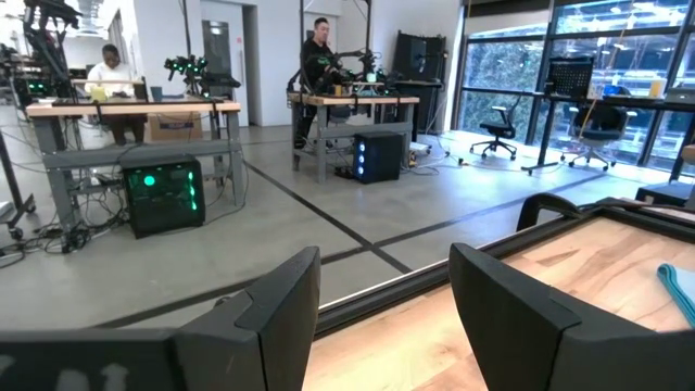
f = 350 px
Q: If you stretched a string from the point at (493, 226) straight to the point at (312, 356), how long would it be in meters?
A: about 2.69m
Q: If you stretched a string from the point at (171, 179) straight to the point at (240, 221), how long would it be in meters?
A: about 0.56m
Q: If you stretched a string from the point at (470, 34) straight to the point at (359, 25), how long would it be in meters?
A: about 1.80m
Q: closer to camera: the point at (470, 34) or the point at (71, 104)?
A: the point at (71, 104)
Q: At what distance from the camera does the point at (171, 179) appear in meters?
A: about 2.35m
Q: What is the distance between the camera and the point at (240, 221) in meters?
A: about 2.64m
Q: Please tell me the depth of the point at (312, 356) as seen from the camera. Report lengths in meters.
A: about 0.33m
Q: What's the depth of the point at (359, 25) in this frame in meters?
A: about 5.58m
